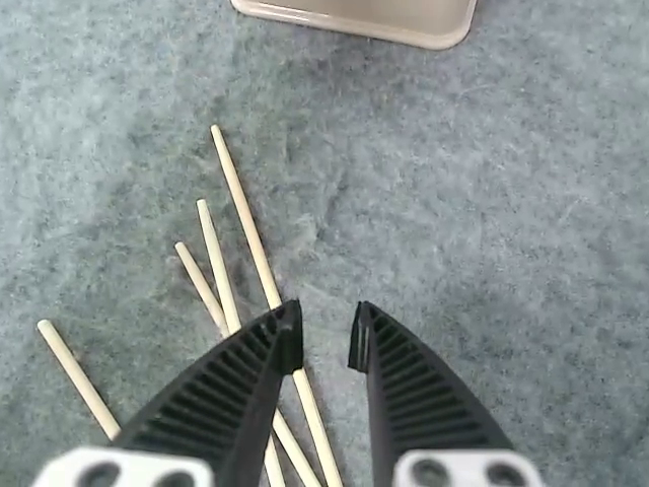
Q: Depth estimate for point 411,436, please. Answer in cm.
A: Roughly 8.5 cm from the viewpoint.
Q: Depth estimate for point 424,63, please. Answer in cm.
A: Roughly 25.6 cm from the viewpoint.
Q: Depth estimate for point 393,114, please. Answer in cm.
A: Roughly 24.7 cm from the viewpoint.
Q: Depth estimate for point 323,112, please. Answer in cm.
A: Roughly 24.9 cm from the viewpoint.
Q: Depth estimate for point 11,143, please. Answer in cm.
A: Roughly 25.4 cm from the viewpoint.
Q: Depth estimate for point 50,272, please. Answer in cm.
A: Roughly 22.9 cm from the viewpoint.
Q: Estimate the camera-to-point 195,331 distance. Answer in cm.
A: Maybe 21.6 cm.
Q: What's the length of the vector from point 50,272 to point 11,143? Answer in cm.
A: Approximately 8.3 cm.
